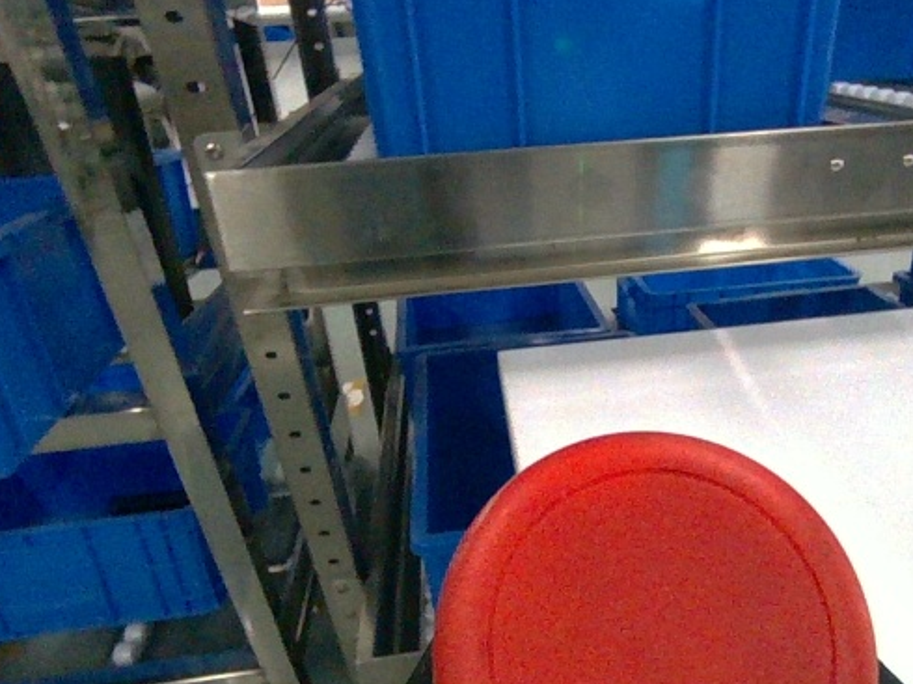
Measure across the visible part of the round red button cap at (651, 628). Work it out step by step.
Actual size ≈ 3.9 cm
Endpoints: (436, 628), (871, 628)
Size in the image = 871 - 436 = 435 px
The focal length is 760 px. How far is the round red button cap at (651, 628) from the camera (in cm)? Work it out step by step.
Depth = focal length * actual size / size in the image = 760 * 3.9 / 435 = 6.8 cm
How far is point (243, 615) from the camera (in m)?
0.870
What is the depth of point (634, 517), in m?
0.069
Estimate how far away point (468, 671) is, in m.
0.064
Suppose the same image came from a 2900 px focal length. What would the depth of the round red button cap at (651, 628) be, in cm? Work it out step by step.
Depth = focal length * actual size / size in the image = 2900 * 3.9 / 435 = 26.0 cm
